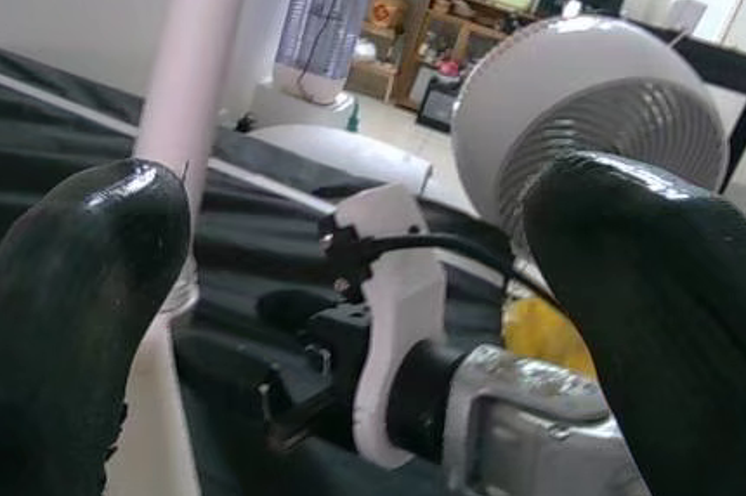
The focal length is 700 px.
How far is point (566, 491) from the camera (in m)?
0.266
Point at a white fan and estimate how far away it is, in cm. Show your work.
Location: (582, 82)
Opposite edges: (456, 159), (701, 82)
Size in pixels = sqrt((701 - 456)^2 + (159 - 82)^2) = 257 px
Actual size ≈ 25.3 cm
Distance = focal length * actual size / size in pixels = 700 * 25.3 / 257 = 68.9 cm
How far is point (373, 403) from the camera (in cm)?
30.2
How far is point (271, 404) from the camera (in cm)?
34.2
